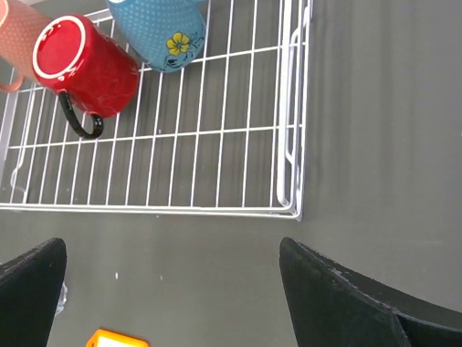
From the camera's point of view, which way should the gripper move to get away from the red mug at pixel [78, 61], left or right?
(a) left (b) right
b

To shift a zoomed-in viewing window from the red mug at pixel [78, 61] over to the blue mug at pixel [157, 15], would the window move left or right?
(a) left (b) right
b

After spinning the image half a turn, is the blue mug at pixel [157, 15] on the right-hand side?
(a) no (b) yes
b

